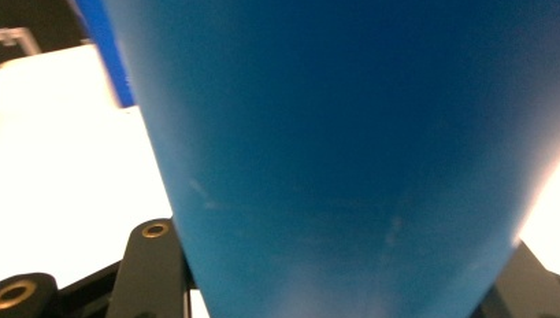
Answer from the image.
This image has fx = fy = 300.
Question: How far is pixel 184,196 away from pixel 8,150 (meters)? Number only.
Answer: 0.341

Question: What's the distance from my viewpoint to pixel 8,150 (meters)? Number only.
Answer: 0.290

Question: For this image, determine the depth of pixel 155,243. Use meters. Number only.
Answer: 0.079

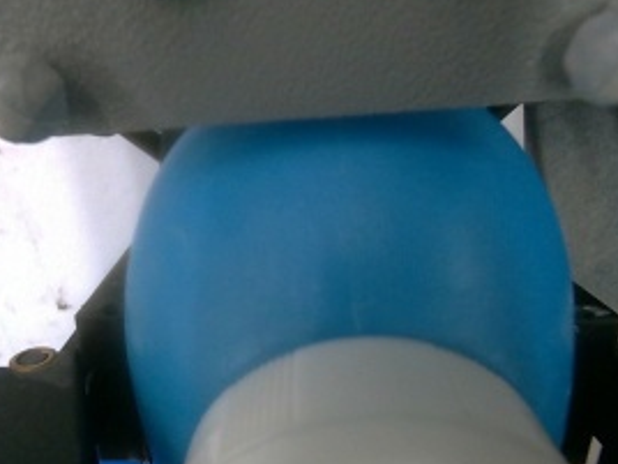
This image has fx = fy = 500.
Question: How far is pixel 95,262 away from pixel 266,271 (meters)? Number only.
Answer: 0.235

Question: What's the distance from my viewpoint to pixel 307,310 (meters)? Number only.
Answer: 0.061

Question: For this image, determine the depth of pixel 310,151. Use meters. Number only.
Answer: 0.065

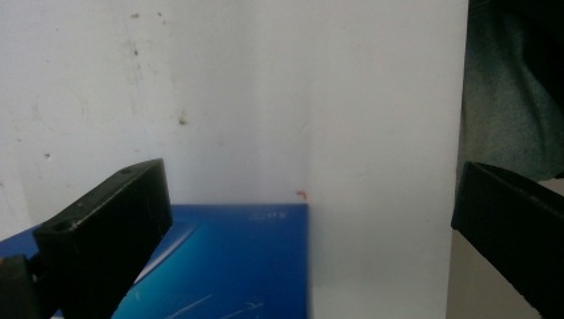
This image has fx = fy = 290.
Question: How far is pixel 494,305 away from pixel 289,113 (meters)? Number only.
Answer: 1.206

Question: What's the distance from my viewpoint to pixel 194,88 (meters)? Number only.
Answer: 0.271

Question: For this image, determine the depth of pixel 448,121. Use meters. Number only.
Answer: 0.259

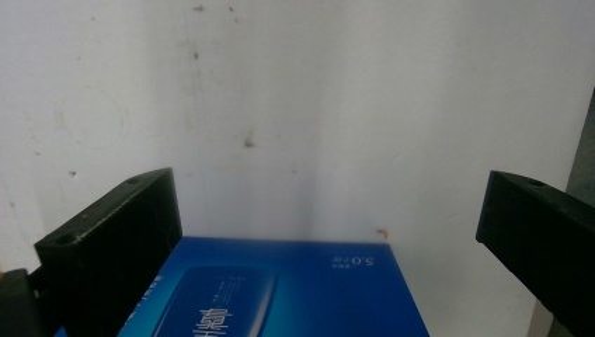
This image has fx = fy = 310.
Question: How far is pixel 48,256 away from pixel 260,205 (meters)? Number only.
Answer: 0.203

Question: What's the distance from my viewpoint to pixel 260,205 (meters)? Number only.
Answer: 0.259

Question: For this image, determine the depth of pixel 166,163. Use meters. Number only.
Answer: 0.252

